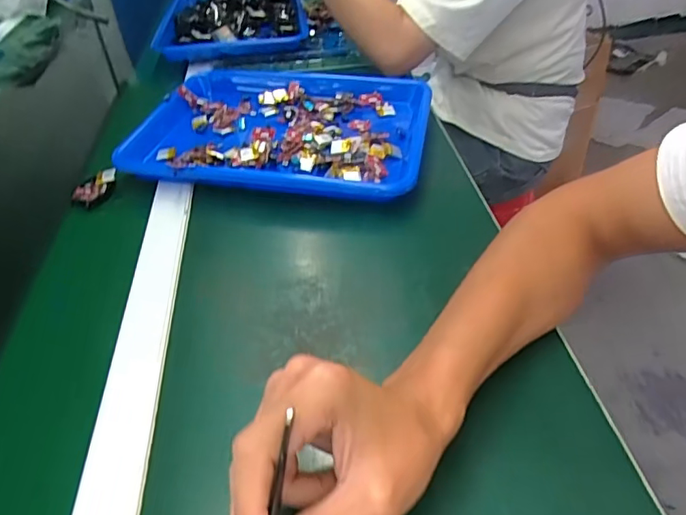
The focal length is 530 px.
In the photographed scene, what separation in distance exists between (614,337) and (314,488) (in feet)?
3.77

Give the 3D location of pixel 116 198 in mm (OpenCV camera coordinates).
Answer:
(-256, -67, 577)

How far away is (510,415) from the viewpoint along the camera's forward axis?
1.177ft

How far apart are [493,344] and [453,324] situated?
27 mm

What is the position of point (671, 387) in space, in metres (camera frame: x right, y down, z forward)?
(0.675, 0.265, 1.155)

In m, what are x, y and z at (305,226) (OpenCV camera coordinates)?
(-0.039, -0.033, 0.536)

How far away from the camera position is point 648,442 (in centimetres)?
108.0

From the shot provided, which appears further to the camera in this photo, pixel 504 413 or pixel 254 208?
pixel 254 208

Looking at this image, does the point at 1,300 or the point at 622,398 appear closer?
the point at 622,398

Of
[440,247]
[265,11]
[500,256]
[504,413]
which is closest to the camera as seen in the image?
[504,413]

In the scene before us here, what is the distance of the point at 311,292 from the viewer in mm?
446

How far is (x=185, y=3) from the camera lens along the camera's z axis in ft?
3.24

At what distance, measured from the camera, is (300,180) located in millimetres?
515

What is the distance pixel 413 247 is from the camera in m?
0.50

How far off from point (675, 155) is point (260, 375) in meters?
0.31

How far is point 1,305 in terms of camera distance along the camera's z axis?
88.03 inches

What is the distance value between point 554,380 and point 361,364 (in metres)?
0.13

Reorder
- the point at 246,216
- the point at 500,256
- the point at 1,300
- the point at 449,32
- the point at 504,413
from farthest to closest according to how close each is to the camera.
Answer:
1. the point at 1,300
2. the point at 449,32
3. the point at 246,216
4. the point at 500,256
5. the point at 504,413

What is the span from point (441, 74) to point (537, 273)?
2.306 ft

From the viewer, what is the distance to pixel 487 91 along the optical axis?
2.959ft

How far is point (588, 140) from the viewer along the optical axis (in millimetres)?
1754

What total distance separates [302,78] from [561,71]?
447 millimetres

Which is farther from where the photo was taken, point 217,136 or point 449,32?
point 449,32
